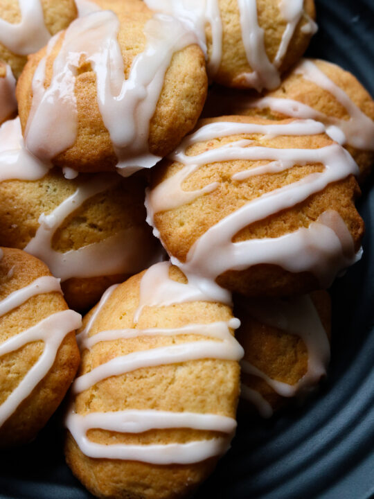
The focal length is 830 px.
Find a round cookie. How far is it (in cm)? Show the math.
Pixel: (258, 206)
Edge pixels: (150, 189), (362, 222)
Apparent span = sqrt((362 - 150)^2 + (222 - 189)^2) = 215 px
Physical span: about 6.3 cm
Depth = focal length * physical span / apparent span = 830 * 6.3 / 215 = 24.3 cm
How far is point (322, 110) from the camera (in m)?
0.277
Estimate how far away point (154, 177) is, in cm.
25.8
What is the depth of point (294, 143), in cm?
25.1
